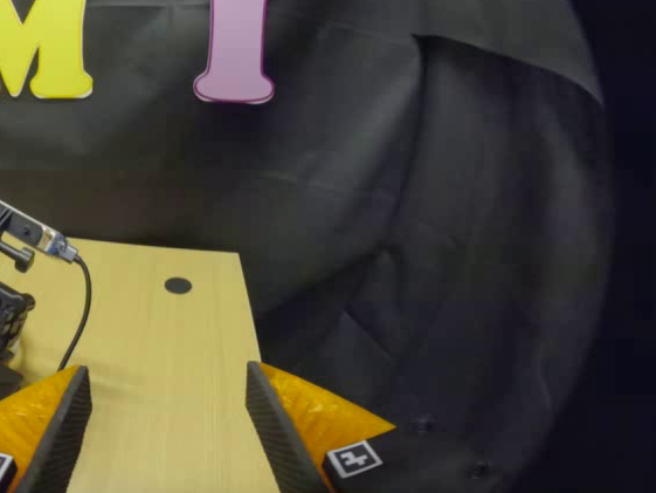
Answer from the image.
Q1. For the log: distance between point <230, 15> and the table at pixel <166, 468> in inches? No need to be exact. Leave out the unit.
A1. 33

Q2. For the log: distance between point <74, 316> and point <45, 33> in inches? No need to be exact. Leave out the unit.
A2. 25

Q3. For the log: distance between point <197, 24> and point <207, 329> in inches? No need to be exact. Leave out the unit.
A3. 26

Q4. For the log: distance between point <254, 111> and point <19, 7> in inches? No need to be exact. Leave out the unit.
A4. 22

